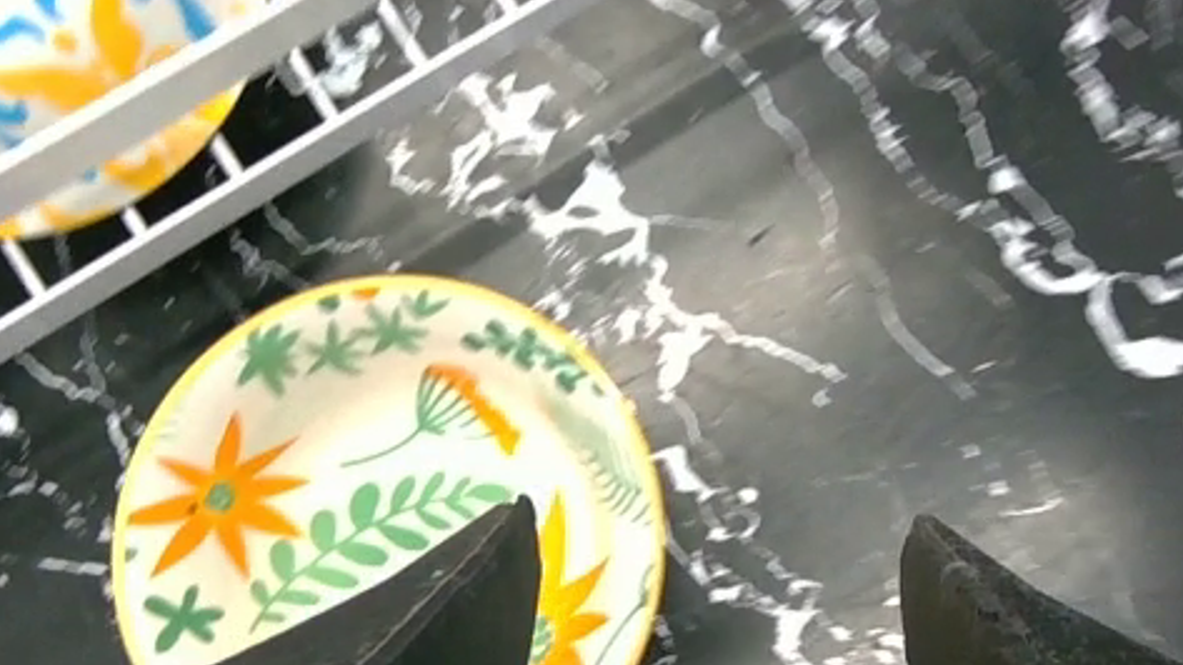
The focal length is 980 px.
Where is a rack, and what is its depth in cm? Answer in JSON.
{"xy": [431, 68], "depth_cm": 22.8}
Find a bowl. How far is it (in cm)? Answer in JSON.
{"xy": [376, 411], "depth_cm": 25.4}
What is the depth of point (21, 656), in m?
0.260
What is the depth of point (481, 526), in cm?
13.9
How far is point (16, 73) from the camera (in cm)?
19.5
